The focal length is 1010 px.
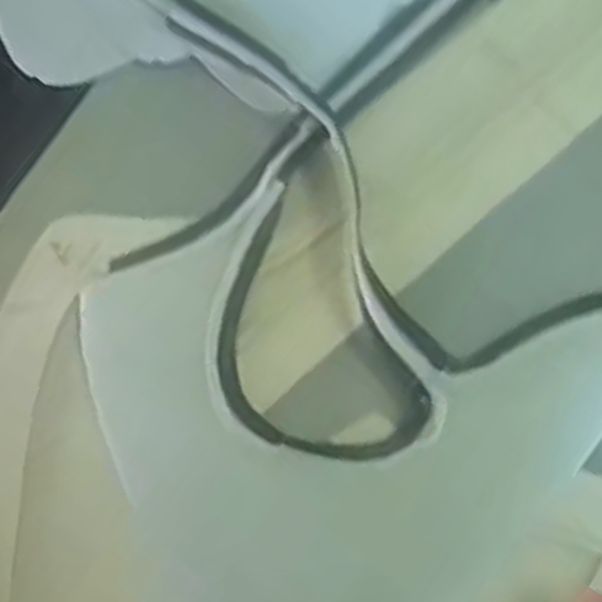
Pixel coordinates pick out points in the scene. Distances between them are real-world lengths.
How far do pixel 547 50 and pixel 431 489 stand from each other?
18.1 centimetres

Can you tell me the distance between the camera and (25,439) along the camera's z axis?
1.173ft

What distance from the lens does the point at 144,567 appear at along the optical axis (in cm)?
34.7

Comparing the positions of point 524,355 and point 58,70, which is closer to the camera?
point 524,355

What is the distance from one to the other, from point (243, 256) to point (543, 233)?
0.11 meters

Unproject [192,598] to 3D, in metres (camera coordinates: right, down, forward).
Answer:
(-0.037, 0.101, 0.346)

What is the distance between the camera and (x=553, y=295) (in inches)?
14.78

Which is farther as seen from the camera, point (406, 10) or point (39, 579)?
point (406, 10)

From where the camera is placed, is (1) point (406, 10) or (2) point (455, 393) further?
(1) point (406, 10)

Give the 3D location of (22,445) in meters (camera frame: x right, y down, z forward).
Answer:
(-0.098, 0.051, 0.357)

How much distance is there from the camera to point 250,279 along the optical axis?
0.37 m

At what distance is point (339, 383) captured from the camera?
1.197ft

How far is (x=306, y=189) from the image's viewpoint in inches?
14.92

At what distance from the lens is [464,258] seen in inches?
14.86

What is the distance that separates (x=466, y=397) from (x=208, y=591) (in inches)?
4.39

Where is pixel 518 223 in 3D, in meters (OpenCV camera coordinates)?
(0.083, -0.030, 0.382)

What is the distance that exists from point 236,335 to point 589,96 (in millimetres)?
167

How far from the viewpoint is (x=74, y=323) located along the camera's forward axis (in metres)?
0.37

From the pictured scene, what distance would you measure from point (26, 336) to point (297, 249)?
0.339 ft

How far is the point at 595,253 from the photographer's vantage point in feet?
1.25

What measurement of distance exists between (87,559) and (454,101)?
0.717 feet
